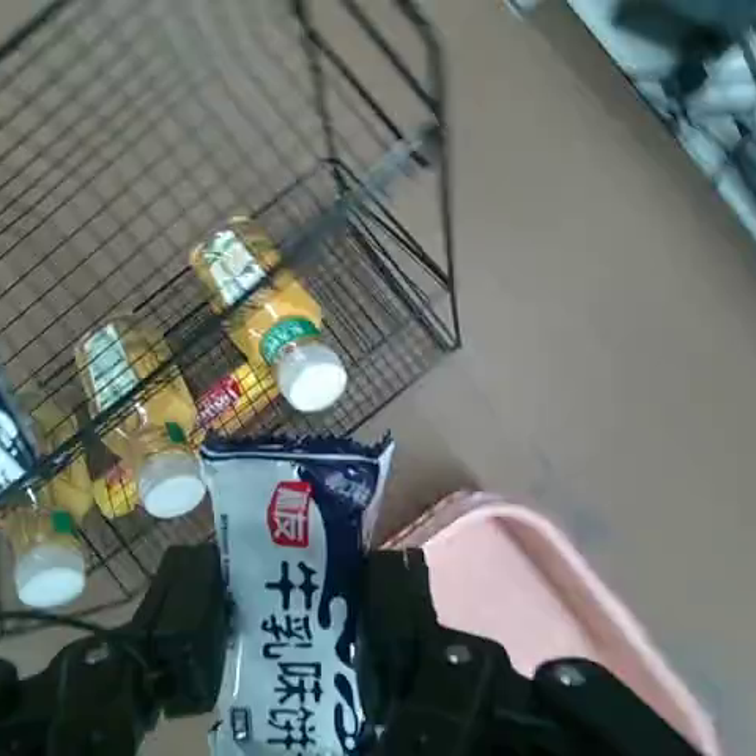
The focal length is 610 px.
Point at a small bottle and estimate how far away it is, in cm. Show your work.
Pixel: (122, 353)
Edge pixels: (102, 439), (189, 397)
Size in pixels = √((189 - 102)² + (439 - 397)²) = 97 px
Real size ≈ 6.4 cm
Distance from the camera = focal length × real size / size in pixels = 610 × 6.4 / 97 = 40.2 cm
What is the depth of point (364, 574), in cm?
12.6
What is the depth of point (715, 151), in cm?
60.2
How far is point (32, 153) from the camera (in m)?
0.637
